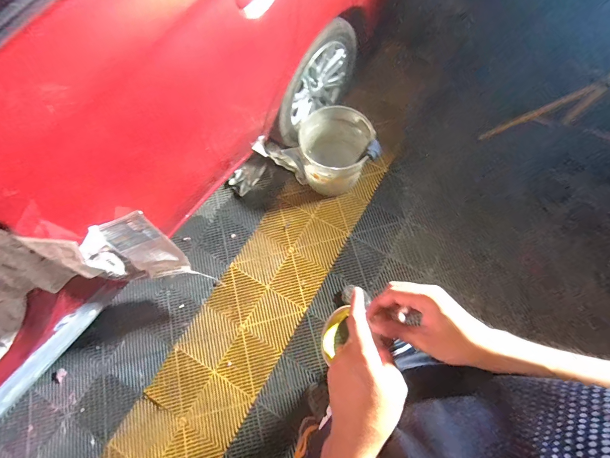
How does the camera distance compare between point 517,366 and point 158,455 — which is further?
point 158,455

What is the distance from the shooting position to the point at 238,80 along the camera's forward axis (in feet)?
3.195

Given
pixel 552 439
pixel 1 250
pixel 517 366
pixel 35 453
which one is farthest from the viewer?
pixel 35 453

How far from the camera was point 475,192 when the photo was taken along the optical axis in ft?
4.422

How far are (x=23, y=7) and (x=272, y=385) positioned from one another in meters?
1.247

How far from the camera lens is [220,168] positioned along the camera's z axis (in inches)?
44.04

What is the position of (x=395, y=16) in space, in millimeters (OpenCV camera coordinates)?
(318, -746, 1140)

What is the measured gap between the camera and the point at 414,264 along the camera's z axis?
1413 mm

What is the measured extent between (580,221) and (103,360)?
1.872 meters

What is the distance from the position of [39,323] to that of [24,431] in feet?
1.810

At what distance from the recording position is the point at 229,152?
43.64 inches

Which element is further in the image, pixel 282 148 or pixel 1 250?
pixel 282 148

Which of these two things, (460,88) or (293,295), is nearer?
(460,88)

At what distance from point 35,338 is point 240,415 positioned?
0.714m

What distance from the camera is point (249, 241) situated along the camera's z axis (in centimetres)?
145.3

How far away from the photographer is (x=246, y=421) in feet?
3.942

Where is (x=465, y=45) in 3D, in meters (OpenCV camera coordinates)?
(0.499, -0.572, 1.008)

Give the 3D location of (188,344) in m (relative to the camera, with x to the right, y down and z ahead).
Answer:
(-0.468, 0.464, 1.299)

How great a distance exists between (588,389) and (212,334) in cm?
126.0

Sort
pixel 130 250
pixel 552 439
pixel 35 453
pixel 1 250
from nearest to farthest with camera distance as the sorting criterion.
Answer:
1. pixel 552 439
2. pixel 1 250
3. pixel 130 250
4. pixel 35 453

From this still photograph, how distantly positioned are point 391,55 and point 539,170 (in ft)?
2.262

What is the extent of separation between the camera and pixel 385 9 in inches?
44.83

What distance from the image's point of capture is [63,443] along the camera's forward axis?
1.162 m
